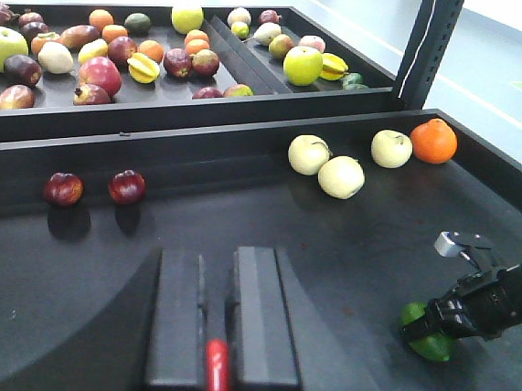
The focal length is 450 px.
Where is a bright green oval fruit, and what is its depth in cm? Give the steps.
Location: (136, 23)
Endpoints: (124, 23), (151, 23)
Size in the image = 151 - 124 = 27 px
Real size: about 8.4 cm
Depth = focal length * real size / size in the image = 450 * 8.4 / 27 = 140.0 cm
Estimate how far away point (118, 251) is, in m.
0.699
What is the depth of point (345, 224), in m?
0.803
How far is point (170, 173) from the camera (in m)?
0.882
